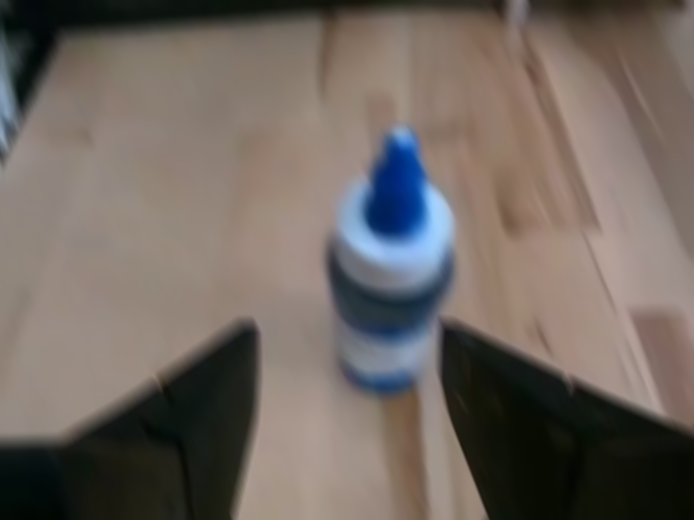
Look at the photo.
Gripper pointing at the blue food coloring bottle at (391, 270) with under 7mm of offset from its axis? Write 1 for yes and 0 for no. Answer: 0
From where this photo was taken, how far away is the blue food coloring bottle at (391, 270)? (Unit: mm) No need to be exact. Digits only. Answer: 108
